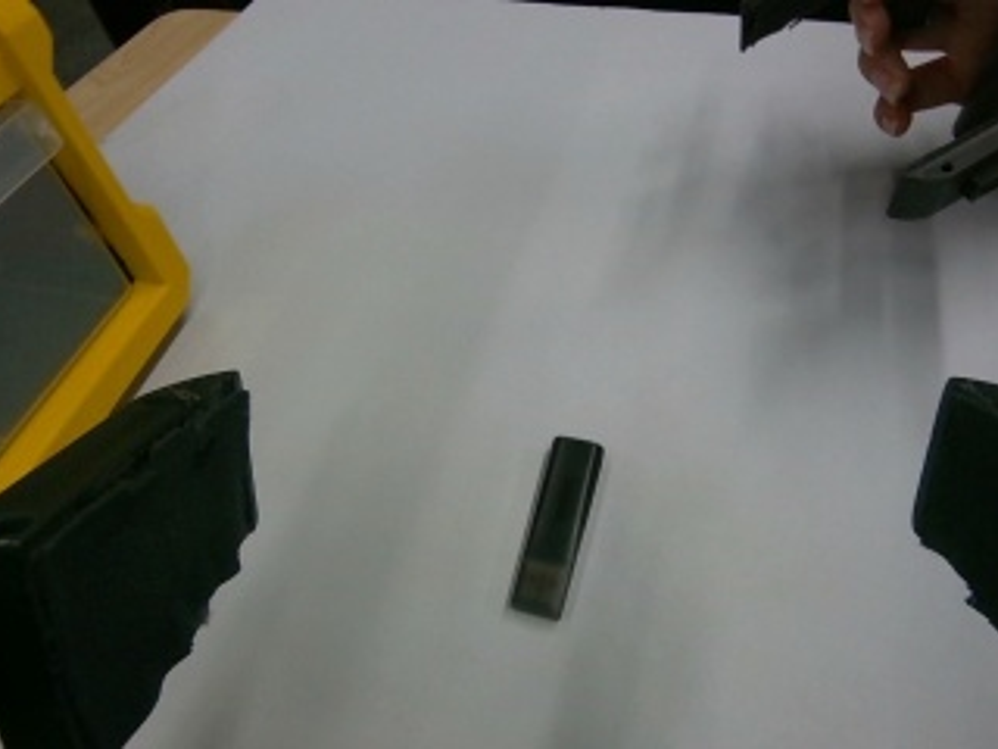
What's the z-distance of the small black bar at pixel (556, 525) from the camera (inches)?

8.6 inches

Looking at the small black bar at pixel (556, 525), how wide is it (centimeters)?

1.6 centimeters

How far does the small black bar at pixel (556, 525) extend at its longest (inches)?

2.4 inches

